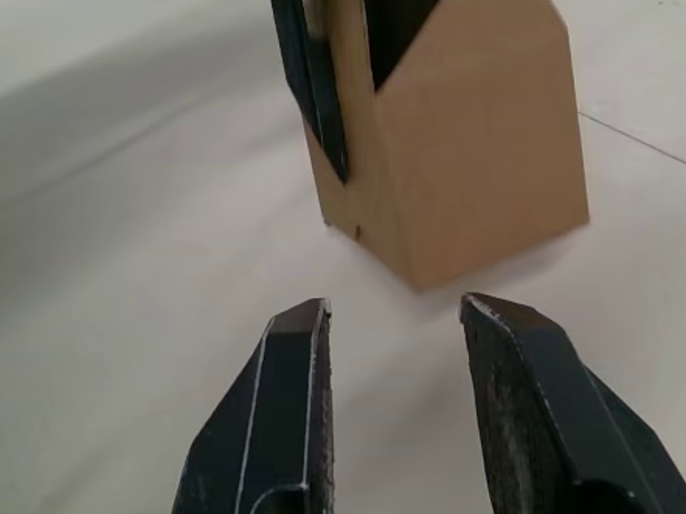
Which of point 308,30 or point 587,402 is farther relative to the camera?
point 308,30

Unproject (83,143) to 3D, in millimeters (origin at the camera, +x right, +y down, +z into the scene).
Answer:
(-152, -66, 361)

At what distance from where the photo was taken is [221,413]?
0.219 ft

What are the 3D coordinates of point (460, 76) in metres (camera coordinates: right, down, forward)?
(0.032, -0.049, 0.169)

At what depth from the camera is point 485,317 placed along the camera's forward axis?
0.085 m

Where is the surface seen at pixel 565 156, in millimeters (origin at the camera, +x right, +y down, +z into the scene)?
(66, -30, 183)

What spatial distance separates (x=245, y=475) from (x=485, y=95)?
13.9cm

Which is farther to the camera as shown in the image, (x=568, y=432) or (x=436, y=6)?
(x=436, y=6)

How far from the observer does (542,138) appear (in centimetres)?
17.9

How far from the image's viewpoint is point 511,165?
0.179 meters

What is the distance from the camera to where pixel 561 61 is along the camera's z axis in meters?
0.173

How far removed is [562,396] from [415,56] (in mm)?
123

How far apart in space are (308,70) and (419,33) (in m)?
0.040

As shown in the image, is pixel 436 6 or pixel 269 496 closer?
pixel 269 496

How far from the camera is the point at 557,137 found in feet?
0.591

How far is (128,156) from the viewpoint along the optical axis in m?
0.346

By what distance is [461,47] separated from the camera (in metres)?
0.168

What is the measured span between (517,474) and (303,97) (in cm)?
15.2

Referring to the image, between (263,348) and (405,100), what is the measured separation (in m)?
0.110

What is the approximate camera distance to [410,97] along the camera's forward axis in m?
0.168

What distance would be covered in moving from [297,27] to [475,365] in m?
0.134
